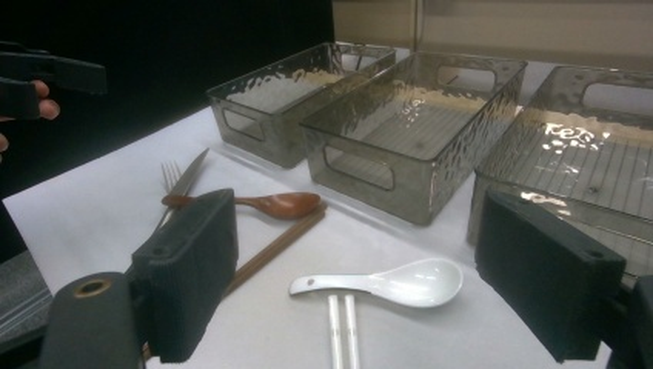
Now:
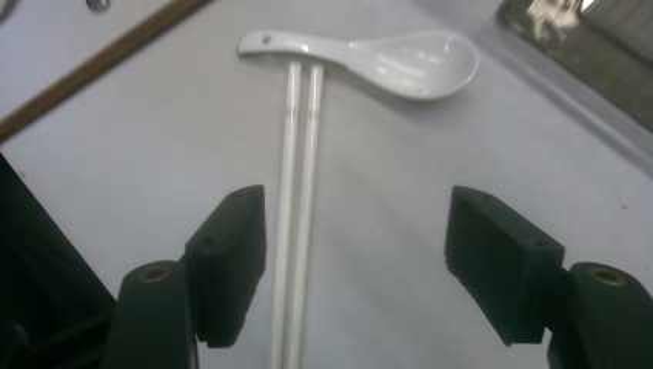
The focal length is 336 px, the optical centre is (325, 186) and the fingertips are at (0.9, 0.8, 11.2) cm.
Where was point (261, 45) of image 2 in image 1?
[306, 286]
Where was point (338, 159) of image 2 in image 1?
[377, 365]
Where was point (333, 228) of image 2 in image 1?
out of view
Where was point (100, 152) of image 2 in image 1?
out of view
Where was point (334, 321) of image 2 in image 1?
out of view
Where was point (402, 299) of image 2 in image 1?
out of view
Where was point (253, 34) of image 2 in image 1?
[300, 280]
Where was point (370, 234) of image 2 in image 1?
out of view
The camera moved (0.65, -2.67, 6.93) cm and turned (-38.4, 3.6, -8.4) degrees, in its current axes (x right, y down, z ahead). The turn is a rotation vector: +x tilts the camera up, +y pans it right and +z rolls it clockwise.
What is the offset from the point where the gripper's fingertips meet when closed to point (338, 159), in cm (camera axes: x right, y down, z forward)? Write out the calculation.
Match in image 1: (377, 365)
Lens distortion: small, but the shift is too small to rely on once the turn is undone
Depth ≈ 18.3 cm
Right of the camera = (x − centre x) × depth / focal length = (338 − 325) × 18.3 / 336 = 0.7 cm
Down from the camera = (y − centre y) × depth / focal length = (159 − 186) × 18.3 / 336 = -1.5 cm
From the fingertips = (right, down, depth) − fingertips = (0.7, -1.5, 18.3) − (0.9, 0.8, 11.2) = (-0.2, -2.3, 7.1) cm
Would closing now pinch that exact spot? no
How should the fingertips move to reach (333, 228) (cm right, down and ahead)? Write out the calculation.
Match in image 1: out of view, so can't triangulate
Depth ≈ 17.4 cm
Right of the camera = (x − centre x) × depth / focal length = (333 − 325) × 17.4 / 336 = 0.4 cm
Down from the camera = (y − centre y) × depth / focal length = (228 − 186) × 17.4 / 336 = 2.2 cm
From the fingertips = (right, down, depth) − fingertips = (0.4, 2.2, 17.4) − (0.9, 0.8, 11.2) = (-0.5, 1.4, 6.2) cm
Would closing now pinch that exact spot? no
